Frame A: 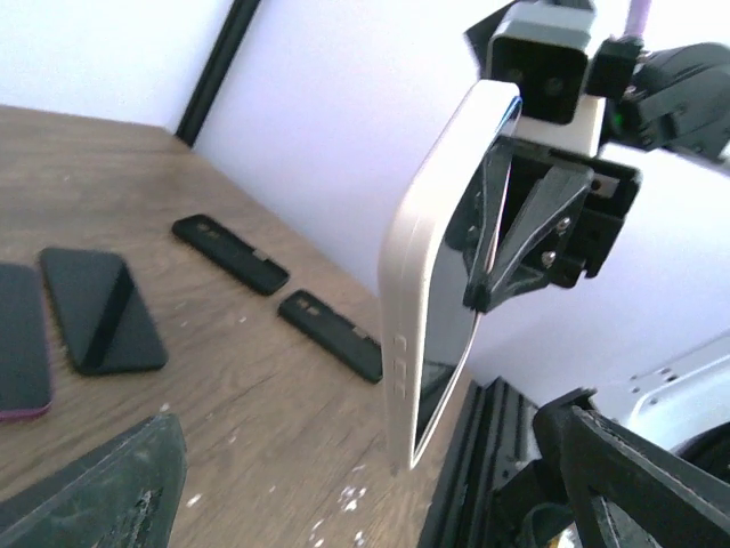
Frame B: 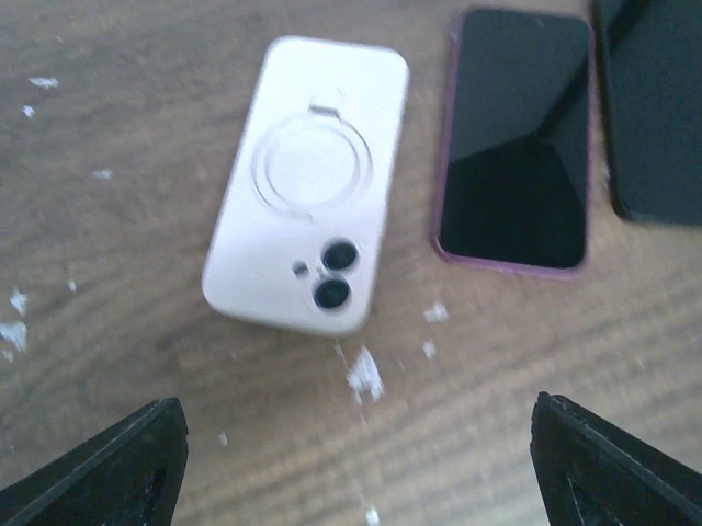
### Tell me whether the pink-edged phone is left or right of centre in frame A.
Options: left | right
left

